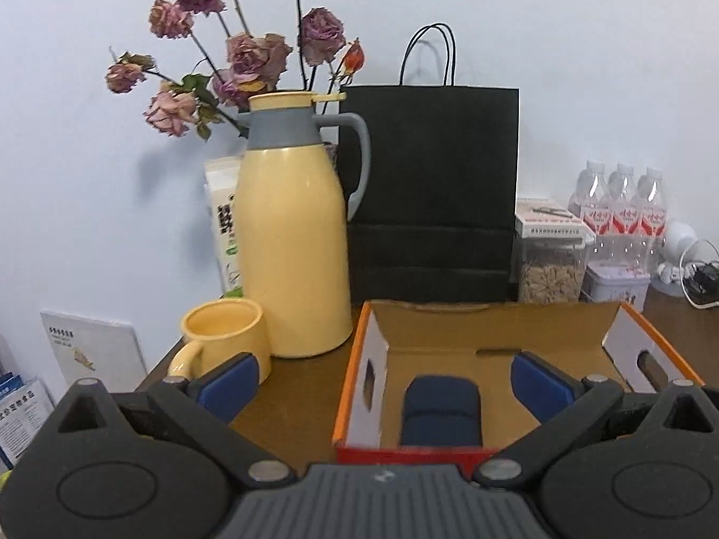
The yellow ceramic mug is staying where it is; to get the black paper shopping bag at 434,223 there, must it go farther from the camera or closer to it?
Answer: Closer
Is the width of the tall yellow thermos jug shorter than 83 mm?
Answer: Nope
Seen from the wrist camera, is moving the yellow ceramic mug toward the black paper shopping bag at 434,223 a move to the right or to the left?
Answer: Right
The yellow ceramic mug won't move. To reach it, does the black paper shopping bag at 434,223 go up or down in the image?
Answer: Down
To put the black paper shopping bag at 434,223 where the tall yellow thermos jug is, should it go right or left in the photo?
Answer: Left
The tall yellow thermos jug doesn't move. Which direction in the frame, up or down, does the yellow ceramic mug have to travel to reach it?
Answer: Up
